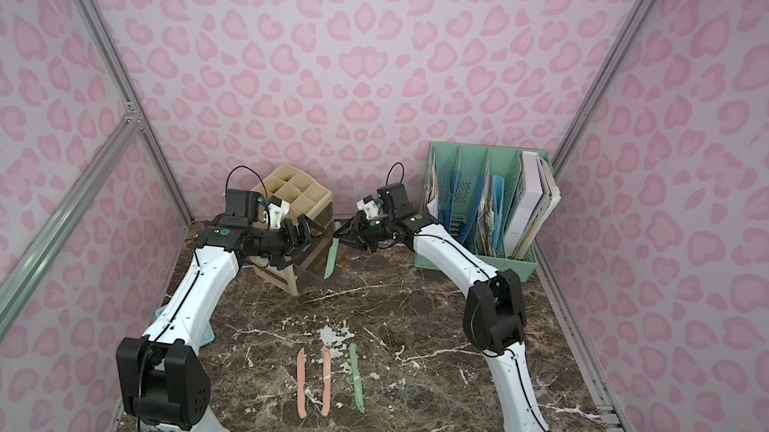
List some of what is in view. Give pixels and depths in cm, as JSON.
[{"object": "white book in rack", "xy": [539, 194], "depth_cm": 91.8}]
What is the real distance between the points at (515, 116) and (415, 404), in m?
0.812
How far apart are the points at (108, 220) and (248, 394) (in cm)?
54.4
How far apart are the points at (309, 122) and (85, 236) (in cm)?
62.3
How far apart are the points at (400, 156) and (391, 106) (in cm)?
16.4
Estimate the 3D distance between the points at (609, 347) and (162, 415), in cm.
104.1
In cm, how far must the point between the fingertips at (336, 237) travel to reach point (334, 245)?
2.4
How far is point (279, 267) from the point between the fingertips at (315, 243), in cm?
9.7
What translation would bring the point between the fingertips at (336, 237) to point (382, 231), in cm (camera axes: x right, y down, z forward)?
11.1, -1.2, -10.0
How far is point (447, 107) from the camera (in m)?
0.982
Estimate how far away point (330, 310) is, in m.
1.007
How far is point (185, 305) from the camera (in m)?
0.499
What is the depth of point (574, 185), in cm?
105.7
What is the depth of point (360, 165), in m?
1.123
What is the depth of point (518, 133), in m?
1.034
